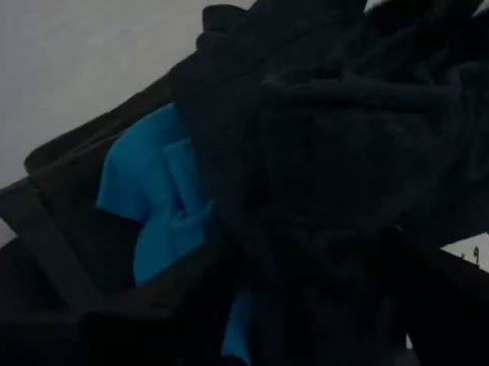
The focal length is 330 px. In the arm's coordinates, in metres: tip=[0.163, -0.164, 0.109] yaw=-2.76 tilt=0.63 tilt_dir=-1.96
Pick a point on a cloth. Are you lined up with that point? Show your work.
Cloth: pixel (361, 115)
Where the gripper would land if lowered straight down: (316, 243)
Gap right in the image: about 0.002 m
Gap up in the image: about 0.038 m
Image right, in the arm's axes = (cos(yaw), sin(yaw)) = (cos(-2.76), sin(-2.76)) = (-0.928, -0.372)
Image up, in the arm's axes = (-sin(yaw), cos(yaw)) = (0.372, -0.928)
Move = gap right * image right + gap up * image up = 0.002 * (-0.928, -0.372) + 0.038 * (0.372, -0.928) = (0.012, -0.036) m
New position = tip + move = (0.163, -0.164) + (0.012, -0.036) = (0.175, -0.200) m
Length of the move = sqrt(0.012^2 + (-0.036)^2) = 0.038 m
Lined up (within 0.02 m)? 0.038 >= 0.02, so no
